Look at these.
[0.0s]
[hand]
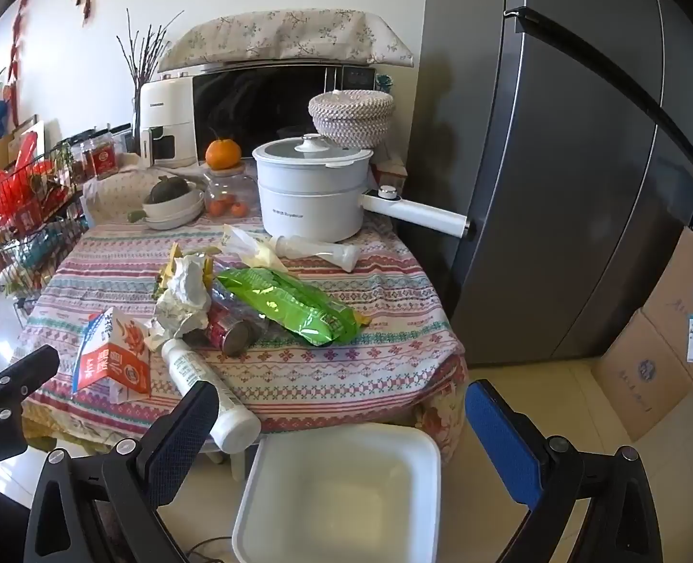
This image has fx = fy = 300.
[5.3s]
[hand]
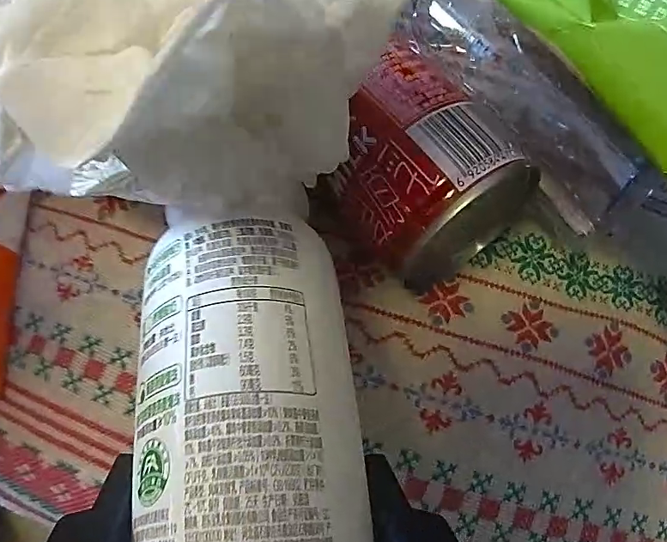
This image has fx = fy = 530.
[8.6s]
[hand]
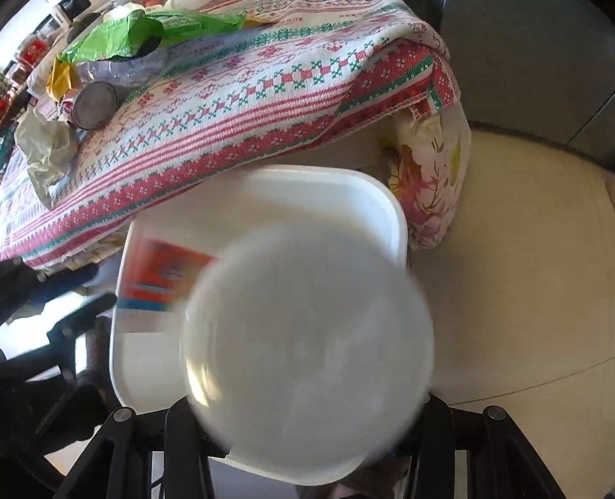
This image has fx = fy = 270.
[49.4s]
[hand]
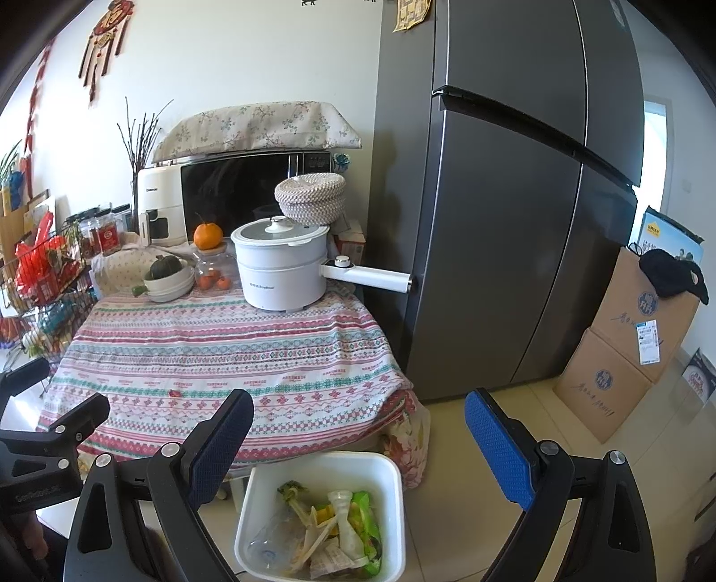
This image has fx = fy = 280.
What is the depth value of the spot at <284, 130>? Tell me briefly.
22.7 in or so.

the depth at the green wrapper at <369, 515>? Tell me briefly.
Maybe 15.5 in.

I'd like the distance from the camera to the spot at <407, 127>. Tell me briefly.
It's roughly 21.7 in from the lens.

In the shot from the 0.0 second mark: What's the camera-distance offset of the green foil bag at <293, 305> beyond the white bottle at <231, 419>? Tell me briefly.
3.3 in more distance.

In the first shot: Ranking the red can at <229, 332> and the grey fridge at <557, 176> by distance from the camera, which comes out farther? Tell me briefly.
The more distant is the grey fridge.

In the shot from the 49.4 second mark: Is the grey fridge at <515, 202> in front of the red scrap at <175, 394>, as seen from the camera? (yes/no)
No.

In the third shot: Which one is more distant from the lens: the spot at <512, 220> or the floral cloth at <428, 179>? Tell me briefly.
Looks like the spot at <512, 220>.

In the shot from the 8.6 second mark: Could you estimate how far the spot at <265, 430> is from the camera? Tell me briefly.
Close to 2.4 in.

